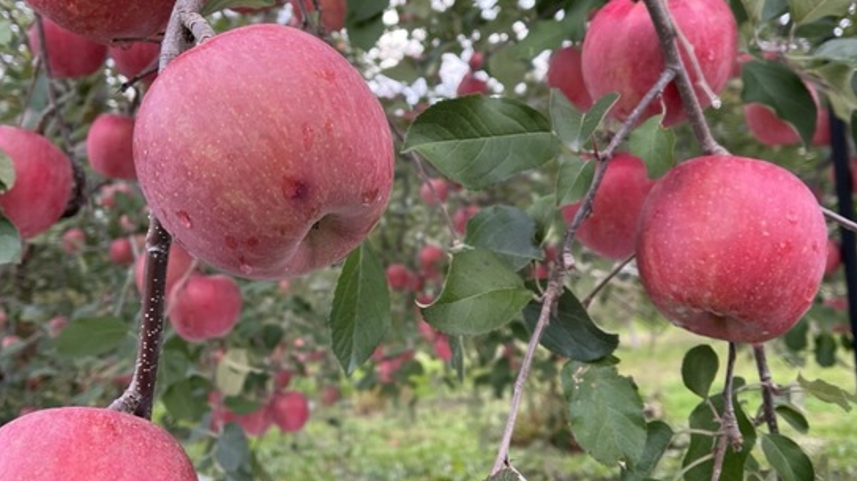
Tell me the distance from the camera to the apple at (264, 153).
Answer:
418 mm
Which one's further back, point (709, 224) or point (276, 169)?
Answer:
Point (709, 224)
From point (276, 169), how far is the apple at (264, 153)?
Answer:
8 mm
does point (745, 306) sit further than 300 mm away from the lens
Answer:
Yes
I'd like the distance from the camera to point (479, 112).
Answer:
584 mm
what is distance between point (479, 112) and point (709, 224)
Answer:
122 mm
